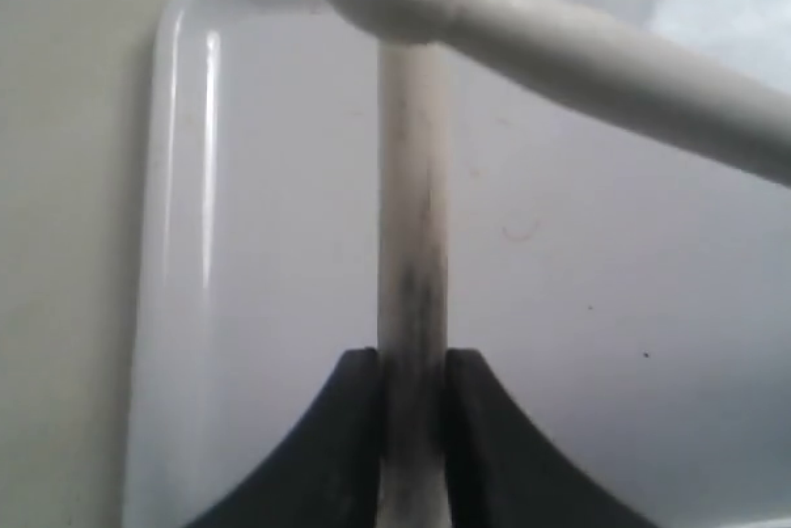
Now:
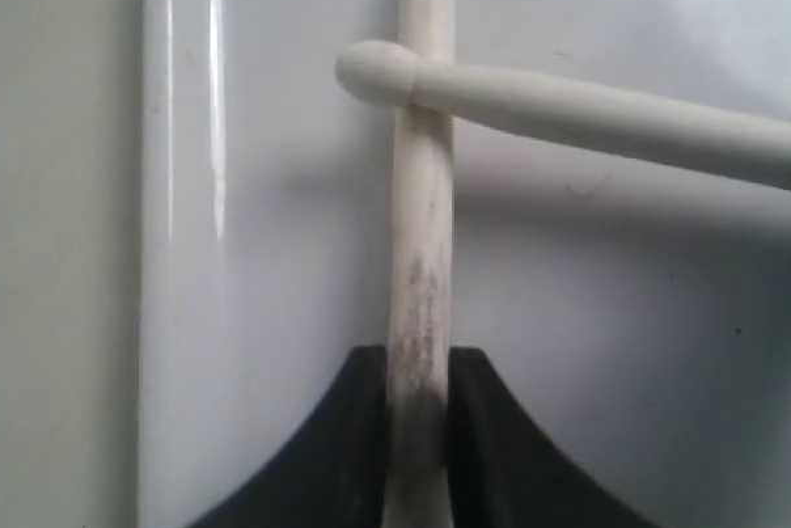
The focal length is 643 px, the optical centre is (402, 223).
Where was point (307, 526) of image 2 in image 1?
on the gripper
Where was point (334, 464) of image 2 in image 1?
on the gripper
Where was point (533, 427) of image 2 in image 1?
on the gripper
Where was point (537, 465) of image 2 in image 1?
on the gripper
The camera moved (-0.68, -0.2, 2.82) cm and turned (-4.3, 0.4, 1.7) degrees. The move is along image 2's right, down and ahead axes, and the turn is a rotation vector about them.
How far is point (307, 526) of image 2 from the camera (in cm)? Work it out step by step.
In image 1: it moves with the camera, so can't triangulate
Depth ≈ 6.6 cm
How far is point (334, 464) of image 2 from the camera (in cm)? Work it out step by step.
In image 1: it moves with the camera, so can't triangulate
Depth ≈ 7.9 cm
